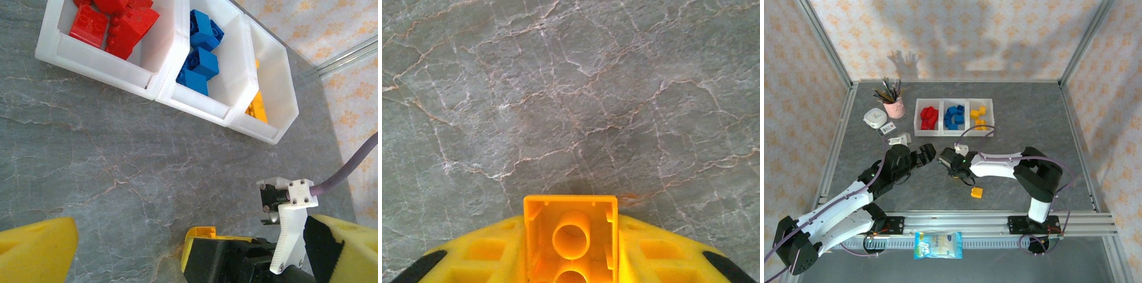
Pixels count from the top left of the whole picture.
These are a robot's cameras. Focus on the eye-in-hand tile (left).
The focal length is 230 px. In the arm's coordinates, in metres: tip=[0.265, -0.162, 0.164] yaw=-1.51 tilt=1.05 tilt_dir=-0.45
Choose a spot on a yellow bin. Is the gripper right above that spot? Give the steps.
Yellow bin: at (277, 98)
Going straight down, the gripper lands at: (77, 234)
Offset right in the picture ~ 0.280 m
Offset up in the picture ~ 0.227 m
Picture right, in the arm's axes = (cos(yaw), sin(yaw)) = (cos(-1.51), sin(-1.51)) = (0.061, -0.998)
Picture up, in the arm's axes = (-sin(yaw), cos(yaw)) = (0.998, 0.061)
Move = offset right * picture right + offset up * picture up = 0.280 * (0.061, -0.998) + 0.227 * (0.998, 0.061) = (0.244, -0.266) m
Target = tip + move = (0.265, -0.162) + (0.244, -0.266) = (0.509, -0.428) m
Distance to move = sqrt(0.244**2 + (-0.266)**2) = 0.361 m
Lined up (within 0.02 m)? 0.361 >= 0.02, so no
